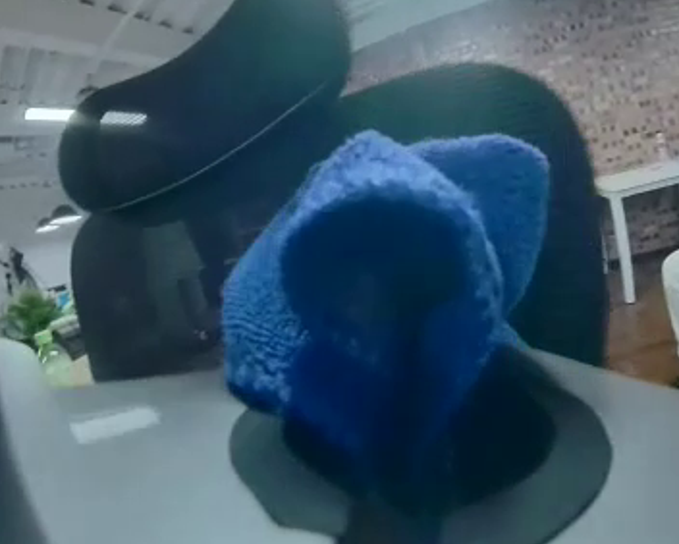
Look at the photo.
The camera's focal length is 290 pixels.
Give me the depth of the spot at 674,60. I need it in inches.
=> Roughly 31.0 in.
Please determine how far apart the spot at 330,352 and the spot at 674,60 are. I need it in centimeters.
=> About 277.5 cm.
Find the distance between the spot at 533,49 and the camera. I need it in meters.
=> Looks like 1.358 m.
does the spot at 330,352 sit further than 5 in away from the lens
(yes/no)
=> No.
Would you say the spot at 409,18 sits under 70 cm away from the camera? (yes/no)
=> No.
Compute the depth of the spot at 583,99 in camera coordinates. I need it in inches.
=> About 51.5 in from the camera.
